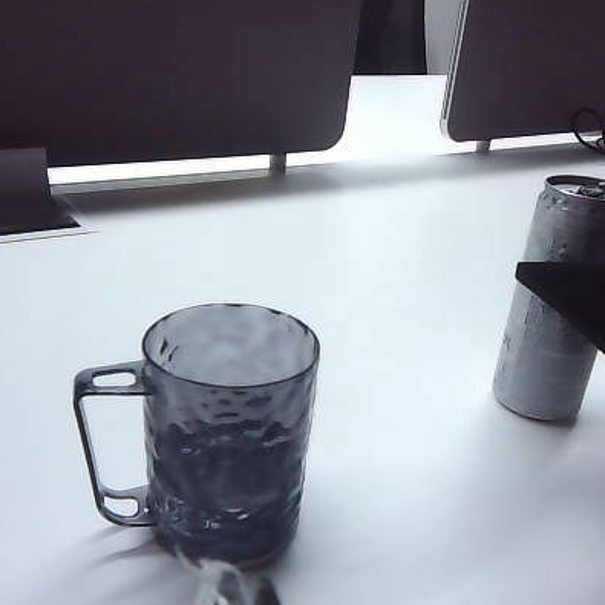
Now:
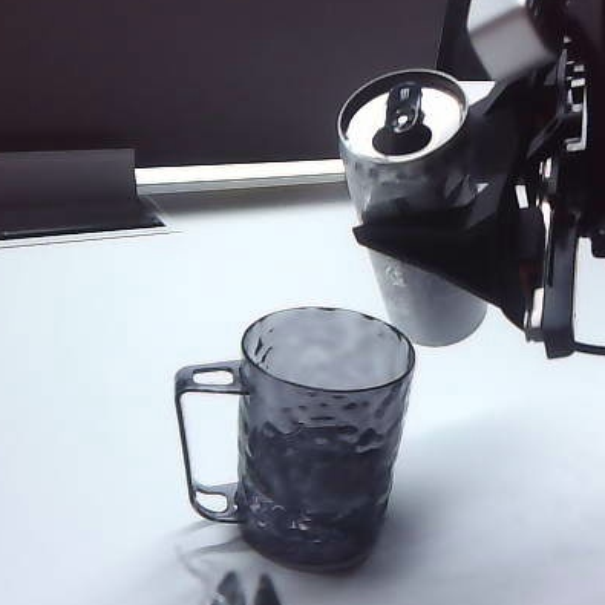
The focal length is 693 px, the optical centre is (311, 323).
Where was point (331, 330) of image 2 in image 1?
[239, 325]
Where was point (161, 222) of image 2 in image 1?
[76, 222]
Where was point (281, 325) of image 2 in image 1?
[186, 323]
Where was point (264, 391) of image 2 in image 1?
[166, 391]
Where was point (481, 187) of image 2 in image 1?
moved
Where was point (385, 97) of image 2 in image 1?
moved
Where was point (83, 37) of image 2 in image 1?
out of view
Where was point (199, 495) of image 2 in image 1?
[108, 500]
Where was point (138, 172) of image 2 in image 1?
[51, 171]
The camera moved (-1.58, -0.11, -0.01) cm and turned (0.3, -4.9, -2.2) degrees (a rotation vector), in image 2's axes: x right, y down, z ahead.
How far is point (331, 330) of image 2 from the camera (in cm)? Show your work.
In image 1: (239, 325)
Lens distortion: small
Without the rotation = (239, 325) rotated by (-0.3, 4.9, 2.2) degrees = (298, 327)
Shift in x = 298 - 331 = -33 px
Pixels from centre = 298 - 311 = -13 px
Depth = (focal length * move right - pixels from centre * move ahead) / shift = (693 * (-1.58) - (-13) * (-0.01)) / (-33) = (-1094.94 - 0.13) / (-33) = -1095.07 / (-33) = 33.2 cm
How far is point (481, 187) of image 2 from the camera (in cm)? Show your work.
In image 1: it moved, so can't triangulate
Estimated depth ~ 28.6 cm
